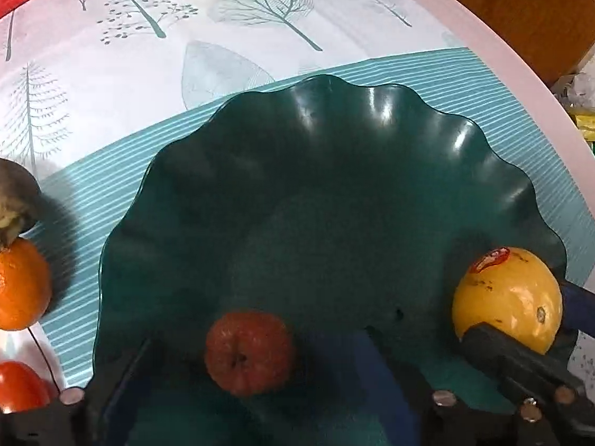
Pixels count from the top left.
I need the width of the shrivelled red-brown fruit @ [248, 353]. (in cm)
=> Roughly 3.1 cm.
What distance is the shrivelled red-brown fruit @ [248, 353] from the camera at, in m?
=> Maybe 0.103 m.
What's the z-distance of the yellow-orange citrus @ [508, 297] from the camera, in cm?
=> About 8.9 cm from the camera.
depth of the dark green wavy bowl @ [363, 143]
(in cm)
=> I'd say 15.6 cm.
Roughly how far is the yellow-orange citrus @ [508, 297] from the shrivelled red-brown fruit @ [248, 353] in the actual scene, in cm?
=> approx 9.5 cm
